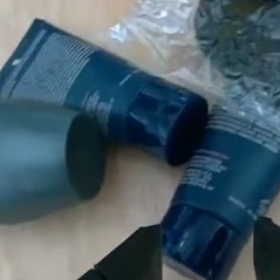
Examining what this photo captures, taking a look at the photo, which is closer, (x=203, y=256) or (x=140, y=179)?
(x=203, y=256)

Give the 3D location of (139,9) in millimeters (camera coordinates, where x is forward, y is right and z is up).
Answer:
(180, 0, 60)

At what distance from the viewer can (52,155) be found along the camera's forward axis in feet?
0.402

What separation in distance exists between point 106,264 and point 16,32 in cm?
15.0

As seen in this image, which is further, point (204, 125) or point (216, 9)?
point (216, 9)

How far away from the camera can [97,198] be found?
0.510 ft

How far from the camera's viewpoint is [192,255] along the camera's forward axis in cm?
11.5

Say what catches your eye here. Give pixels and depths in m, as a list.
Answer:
- dark blue tube (231,191): 0.120 m

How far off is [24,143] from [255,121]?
0.078 metres

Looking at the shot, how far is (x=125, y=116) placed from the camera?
137mm

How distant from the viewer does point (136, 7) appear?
0.181 meters

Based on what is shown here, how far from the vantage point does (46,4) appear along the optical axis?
0.194 m

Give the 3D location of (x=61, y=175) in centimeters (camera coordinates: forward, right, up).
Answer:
(12.3, -2.5, -1.1)

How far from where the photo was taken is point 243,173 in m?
0.123

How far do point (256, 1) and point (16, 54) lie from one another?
0.347ft

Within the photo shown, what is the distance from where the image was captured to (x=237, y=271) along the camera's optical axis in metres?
0.134

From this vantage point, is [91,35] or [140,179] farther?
[91,35]

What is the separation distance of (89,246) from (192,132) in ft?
0.200
